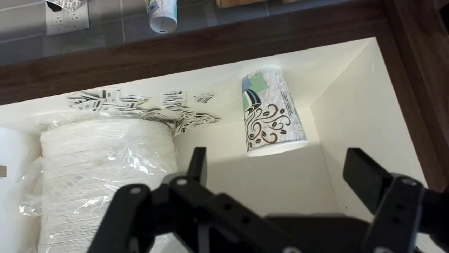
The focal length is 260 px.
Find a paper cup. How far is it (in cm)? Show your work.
Pixel: (273, 125)
Endpoints: (244, 117), (293, 103)
Apparent size = sqrt((293 - 244)**2 + (117 - 103)**2) = 51 px
True size ~ 6.7 cm
Distance from the camera = focal length * true size / apparent size = 260 * 6.7 / 51 = 34.2 cm
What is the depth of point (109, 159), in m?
0.39
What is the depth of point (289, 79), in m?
0.41
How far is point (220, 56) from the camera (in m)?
0.33
